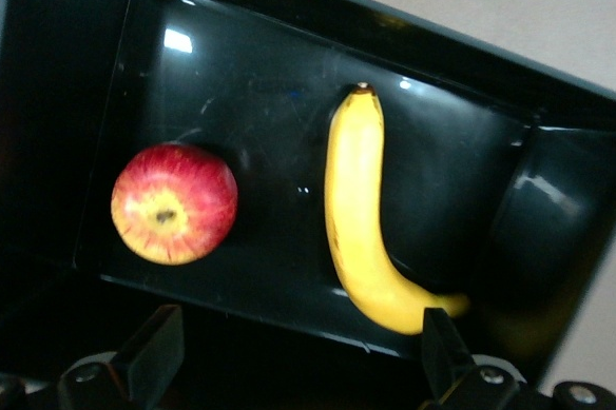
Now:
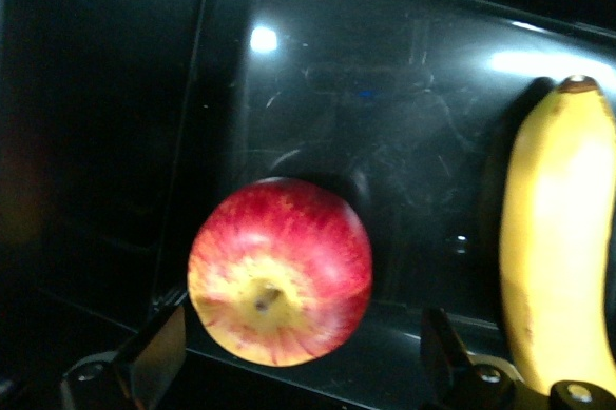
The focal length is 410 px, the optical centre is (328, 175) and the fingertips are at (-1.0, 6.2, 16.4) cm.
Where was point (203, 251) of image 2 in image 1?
[122, 184]
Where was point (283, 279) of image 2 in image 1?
[174, 201]
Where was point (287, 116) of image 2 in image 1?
[185, 103]
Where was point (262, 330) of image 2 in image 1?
[161, 234]
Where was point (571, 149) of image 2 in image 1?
[354, 127]
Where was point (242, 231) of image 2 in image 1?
[148, 170]
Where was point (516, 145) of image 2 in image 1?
[331, 126]
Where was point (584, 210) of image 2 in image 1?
[363, 163]
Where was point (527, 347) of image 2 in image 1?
[336, 251]
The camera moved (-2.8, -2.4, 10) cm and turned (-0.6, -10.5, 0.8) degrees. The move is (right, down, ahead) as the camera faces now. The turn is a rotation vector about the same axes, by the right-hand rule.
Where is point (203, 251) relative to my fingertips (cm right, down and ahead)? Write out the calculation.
Match in image 1: (122, 184)
Lens distortion: small
With the camera's turn undone = (122, 184) rotated by (0.6, 10.5, -0.8) degrees = (209, 181)
Disparity in y = 181 − 251 = -70 px
Pixels from centre = 181 − 175 = 6 px
Depth = (focal length × move down − pixels from centre × move ahead) / disparity = (410 × (-2.4) − 6 × 10) / (-70) = (-984 − 60) / (-70) = -1044 / (-70) = 14.9 cm
Right of the camera = (x − centre x) × depth / focal length = (203 − 328) × 14.9 / 410 = -4.5 cm
Down from the camera = (y − centre y) × depth / focal length = (251 − 175) × 14.9 / 410 = 2.8 cm
Offset = (right, down, depth) − fingertips = (-4.5, 2.8, 14.9) − (-1.0, 6.2, 16.4) = (-3.5, -3.4, -1.5) cm
Would closing now pinch that exact spot? no
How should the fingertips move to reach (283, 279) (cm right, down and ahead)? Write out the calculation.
Match in image 1: (174, 201)
Lens distortion: small
With the camera's turn undone = (174, 201) rotated by (0.6, 10.5, -0.8) degrees = (255, 197)
Disparity in y = 197 − 279 = -82 px
Pixels from centre = 197 − 175 = 22 px
Depth = (focal length × move down − pixels from centre × move ahead) / disparity = (410 × (-2.4) − 22 × 10) / (-82) = (-984 − 220) / (-82) = -1204 / (-82) = 14.7 cm
Right of the camera = (x − centre x) × depth / focal length = (283 − 328) × 14.7 / 410 = -1.6 cm
Down from the camera = (y − centre y) × depth / focal length = (279 − 175) × 14.7 / 410 = 3.7 cm
Offset = (right, down, depth) − fingertips = (-1.6, 3.7, 14.7) − (-1.0, 6.2, 16.4) = (-0.6, -2.5, -1.7) cm
Would closing now pinch that exact spot? no
